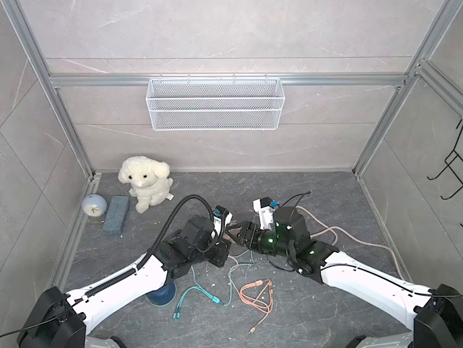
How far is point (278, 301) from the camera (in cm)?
87.8
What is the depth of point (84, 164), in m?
1.223
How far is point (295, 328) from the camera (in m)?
0.827
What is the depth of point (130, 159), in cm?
97.9
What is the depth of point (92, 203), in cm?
101.9
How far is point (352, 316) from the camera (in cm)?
84.9
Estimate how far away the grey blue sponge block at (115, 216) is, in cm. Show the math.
Endpoints: (109, 235), (121, 196)
Physical size ≈ 16.1 cm
Size in pixels = √((121 - 109)² + (235 - 196)²) = 41 px
Focal length ≈ 280 px
Distance from the camera = focal length × physical size / size in pixels = 280 × 16.1 / 41 = 110.0 cm
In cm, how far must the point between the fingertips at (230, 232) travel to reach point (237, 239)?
7.9
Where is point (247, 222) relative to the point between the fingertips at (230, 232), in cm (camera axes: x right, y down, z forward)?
3.5, -3.4, -8.2
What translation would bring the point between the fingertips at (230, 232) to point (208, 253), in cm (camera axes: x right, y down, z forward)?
-6.3, 3.8, -11.1
